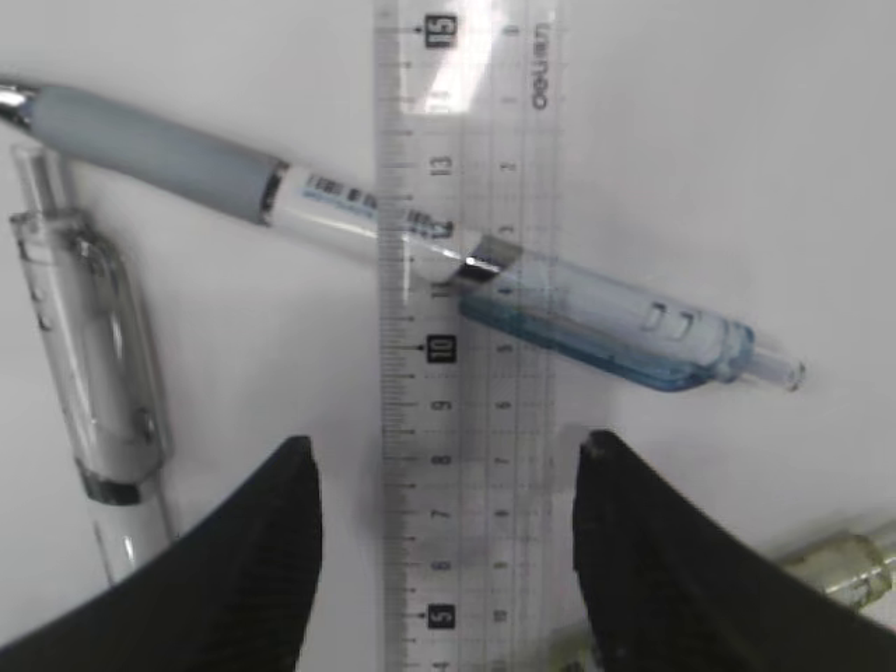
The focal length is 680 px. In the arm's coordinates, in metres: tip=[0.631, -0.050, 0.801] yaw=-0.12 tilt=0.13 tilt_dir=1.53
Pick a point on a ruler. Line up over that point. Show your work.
Ruler: at (468, 69)
Spot straight below the gripper: (444, 444)
Gap right in the picture ~ 0.004 m
Gap up in the picture ~ 0.065 m
Picture right, in the arm's axes = (cos(yaw), sin(yaw)) = (cos(-0.12), sin(-0.12)) = (0.993, -0.120)
Picture up, in the arm's axes = (-sin(yaw), cos(yaw)) = (0.120, 0.993)
Move = gap right * picture right + gap up * picture up = 0.004 * (0.993, -0.120) + 0.065 * (0.120, 0.993) = (0.012, 0.064) m
Target = tip + move = (0.631, -0.050) + (0.012, 0.064) = (0.643, 0.014) m
Length of the move = sqrt(0.012**2 + 0.064**2) = 0.065 m
Lined up already (within 0.02 m)? 0.065 >= 0.02, so no
